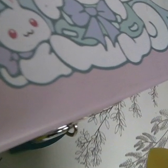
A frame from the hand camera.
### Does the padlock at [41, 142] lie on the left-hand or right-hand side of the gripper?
Left.

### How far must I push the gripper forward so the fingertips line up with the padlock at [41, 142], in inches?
0.9 in.

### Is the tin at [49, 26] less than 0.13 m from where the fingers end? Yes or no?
Yes.

